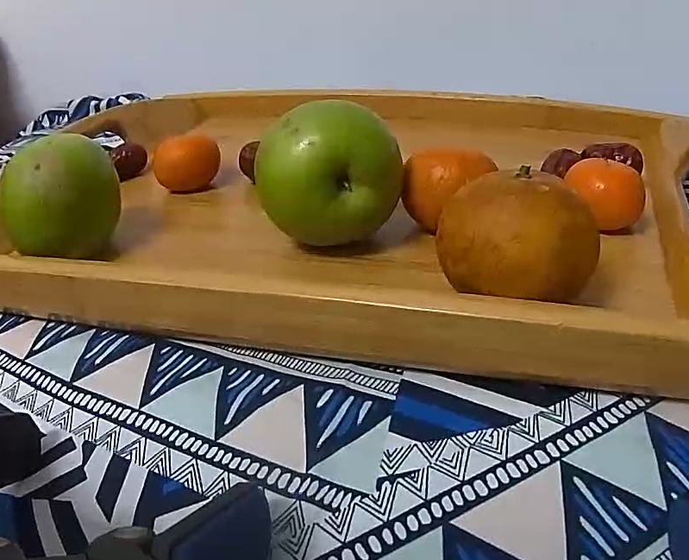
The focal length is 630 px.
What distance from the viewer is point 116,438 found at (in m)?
0.19

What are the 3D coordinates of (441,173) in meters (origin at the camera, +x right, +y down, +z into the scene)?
(0.036, -0.041, 0.244)

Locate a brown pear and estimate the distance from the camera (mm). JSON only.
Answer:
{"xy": [518, 237], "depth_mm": 181}

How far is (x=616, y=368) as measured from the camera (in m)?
0.17

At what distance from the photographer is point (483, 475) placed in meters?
0.16

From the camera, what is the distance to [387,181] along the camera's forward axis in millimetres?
235

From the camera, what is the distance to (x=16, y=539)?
6.17 inches

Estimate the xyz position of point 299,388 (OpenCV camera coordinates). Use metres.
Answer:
(-0.014, 0.033, 0.198)

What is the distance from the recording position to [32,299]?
0.793 ft

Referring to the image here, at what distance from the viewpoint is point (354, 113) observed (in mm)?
234

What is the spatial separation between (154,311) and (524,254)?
0.13 meters

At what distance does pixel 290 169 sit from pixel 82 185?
0.09 m

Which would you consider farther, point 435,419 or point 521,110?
point 521,110

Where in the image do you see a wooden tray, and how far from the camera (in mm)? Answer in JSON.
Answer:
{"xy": [272, 300], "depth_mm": 196}

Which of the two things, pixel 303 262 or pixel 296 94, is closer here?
pixel 303 262

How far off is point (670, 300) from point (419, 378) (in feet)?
0.32

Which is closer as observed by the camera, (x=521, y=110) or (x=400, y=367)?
(x=400, y=367)

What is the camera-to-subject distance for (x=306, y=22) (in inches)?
23.39
